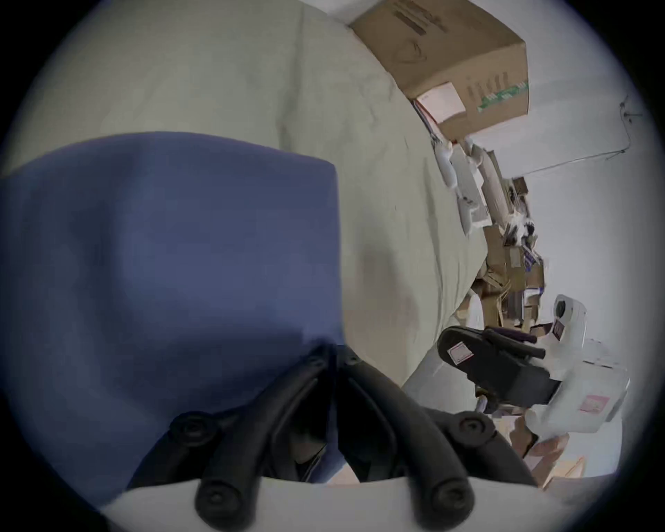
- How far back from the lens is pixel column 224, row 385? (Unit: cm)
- About 8 cm
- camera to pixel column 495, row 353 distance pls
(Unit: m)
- About 0.12 m
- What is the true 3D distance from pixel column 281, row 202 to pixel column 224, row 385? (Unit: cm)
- About 11 cm
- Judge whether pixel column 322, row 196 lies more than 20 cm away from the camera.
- No
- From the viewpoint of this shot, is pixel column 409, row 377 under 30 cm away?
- Yes
